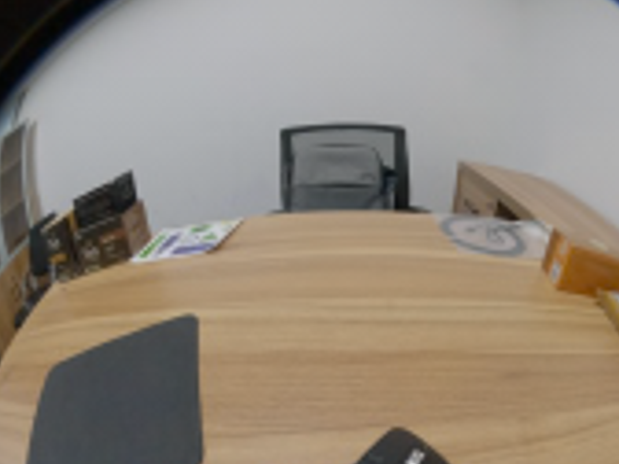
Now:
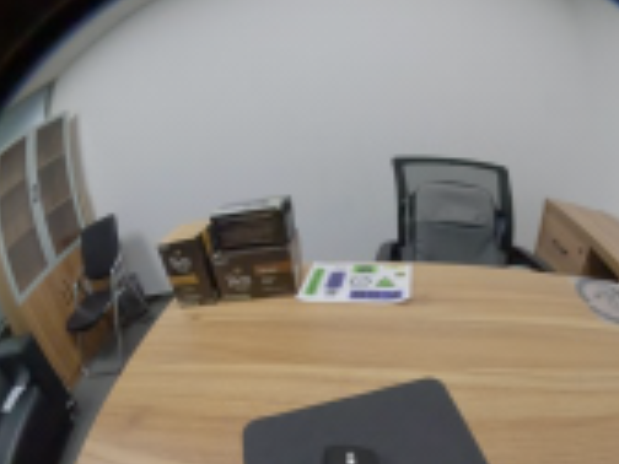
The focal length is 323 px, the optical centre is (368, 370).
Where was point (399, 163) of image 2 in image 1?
[288, 134]
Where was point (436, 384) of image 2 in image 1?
[193, 321]
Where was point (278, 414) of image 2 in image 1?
[70, 359]
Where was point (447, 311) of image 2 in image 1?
[252, 252]
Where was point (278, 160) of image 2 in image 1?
[196, 147]
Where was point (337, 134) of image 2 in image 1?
[251, 117]
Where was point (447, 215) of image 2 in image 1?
[327, 177]
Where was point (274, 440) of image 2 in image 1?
[60, 379]
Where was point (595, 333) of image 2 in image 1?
[444, 262]
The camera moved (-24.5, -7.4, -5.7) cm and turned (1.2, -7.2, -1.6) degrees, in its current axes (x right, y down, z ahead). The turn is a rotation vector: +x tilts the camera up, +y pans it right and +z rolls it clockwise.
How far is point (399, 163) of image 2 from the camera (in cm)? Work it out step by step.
Match in image 1: (288, 134)
Lens distortion: too large to triangulate
Estimated depth ≈ 93.1 cm
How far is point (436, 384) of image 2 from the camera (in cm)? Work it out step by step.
Match in image 1: (193, 321)
Lens distortion: too large to triangulate
Estimated depth ≈ 40.8 cm
